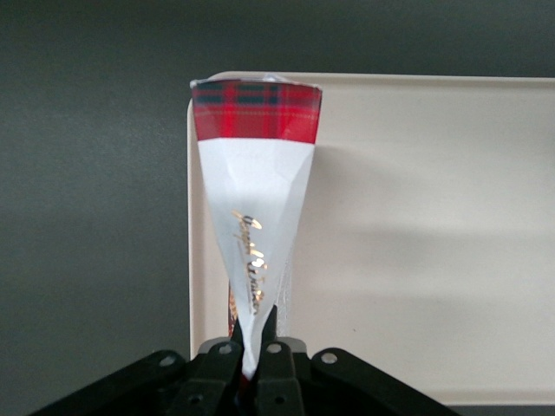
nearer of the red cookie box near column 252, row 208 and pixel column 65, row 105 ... the red cookie box near column 252, row 208
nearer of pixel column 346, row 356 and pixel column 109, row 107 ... pixel column 346, row 356
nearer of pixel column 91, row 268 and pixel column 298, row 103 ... pixel column 298, row 103
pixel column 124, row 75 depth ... 26.0 centimeters
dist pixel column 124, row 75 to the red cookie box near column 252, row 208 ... 20.8 centimeters
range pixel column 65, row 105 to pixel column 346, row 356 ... 27.5 centimeters
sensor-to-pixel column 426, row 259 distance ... 27.5 centimeters
